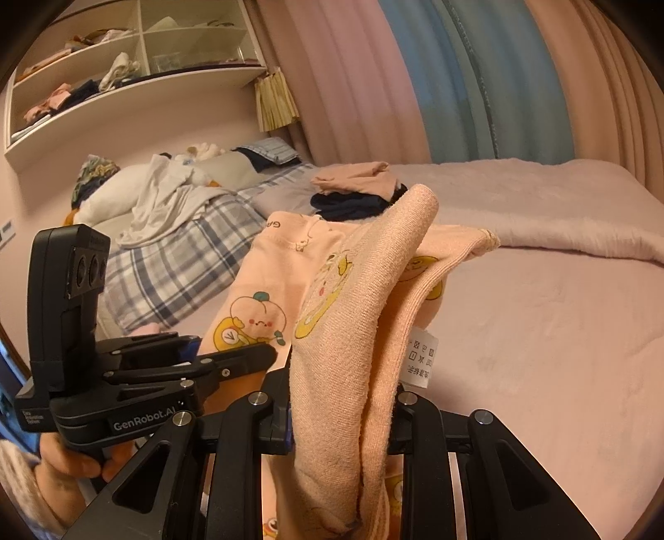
From the camera, how far is the surface at 255,131? I need it in millimeters. 1208 mm.
Identify the one closer to the camera: the surface at 302,244 or the surface at 372,319. It looks like the surface at 372,319 is nearer.
does the surface at 280,147 exceed 2000 mm in distance from the camera No
Estimate the distance that separates the surface at 509,330 and the surface at 255,131. I need it in millimeters. My estimate is 1474 mm.
Could you estimate how far the surface at 509,330 is from the camera? I need it in millimeters. Looks like 267 mm.
Give the depth of the surface at 165,299 relative to the camera. I need it in millimeters. 603 mm, roughly.
depth of the surface at 368,492
I need it in millimeters. Maybe 63 mm.
